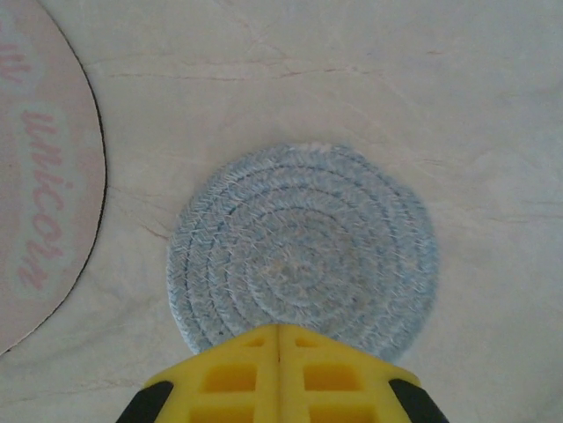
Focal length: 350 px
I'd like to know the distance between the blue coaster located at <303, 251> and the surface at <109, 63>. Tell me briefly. 10.9 centimeters or so.
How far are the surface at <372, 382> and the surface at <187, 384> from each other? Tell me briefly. Just about 3.3 centimeters.
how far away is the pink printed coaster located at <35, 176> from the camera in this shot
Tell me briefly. The depth is 13.6 centimeters.
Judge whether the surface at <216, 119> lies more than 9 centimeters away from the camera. yes
